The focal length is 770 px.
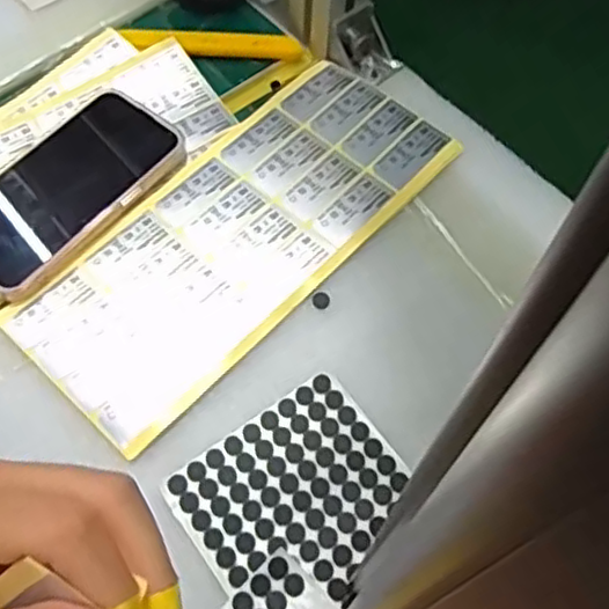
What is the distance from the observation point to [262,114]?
0.506 metres

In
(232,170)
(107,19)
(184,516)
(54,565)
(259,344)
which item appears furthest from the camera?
(107,19)

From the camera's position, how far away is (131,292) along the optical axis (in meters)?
0.441

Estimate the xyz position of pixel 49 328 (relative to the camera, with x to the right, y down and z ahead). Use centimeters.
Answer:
(-14.2, 1.3, 42.7)

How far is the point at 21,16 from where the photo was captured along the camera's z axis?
0.544m

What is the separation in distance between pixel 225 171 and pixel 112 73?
112 mm

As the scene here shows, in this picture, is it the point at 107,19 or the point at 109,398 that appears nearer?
the point at 109,398

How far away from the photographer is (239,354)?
1.390 ft

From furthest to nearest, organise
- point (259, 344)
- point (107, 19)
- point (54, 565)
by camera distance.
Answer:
1. point (107, 19)
2. point (259, 344)
3. point (54, 565)

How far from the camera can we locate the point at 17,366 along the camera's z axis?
0.416 m

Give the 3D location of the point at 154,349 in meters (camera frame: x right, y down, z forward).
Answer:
(-0.083, 0.025, 0.424)

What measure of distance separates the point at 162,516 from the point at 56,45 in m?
0.336

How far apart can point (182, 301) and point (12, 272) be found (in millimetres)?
101

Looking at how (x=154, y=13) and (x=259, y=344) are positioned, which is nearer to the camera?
(x=259, y=344)

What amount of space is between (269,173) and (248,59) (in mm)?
105

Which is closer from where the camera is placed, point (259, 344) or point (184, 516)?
point (184, 516)

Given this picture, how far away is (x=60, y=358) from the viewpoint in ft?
1.372

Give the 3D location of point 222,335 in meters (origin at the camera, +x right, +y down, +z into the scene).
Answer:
(-0.046, 0.017, 0.428)

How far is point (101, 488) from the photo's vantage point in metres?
0.225

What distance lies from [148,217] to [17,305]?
0.091 m

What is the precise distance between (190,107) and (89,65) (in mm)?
80

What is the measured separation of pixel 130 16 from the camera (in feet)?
1.786

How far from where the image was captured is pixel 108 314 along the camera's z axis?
435 millimetres
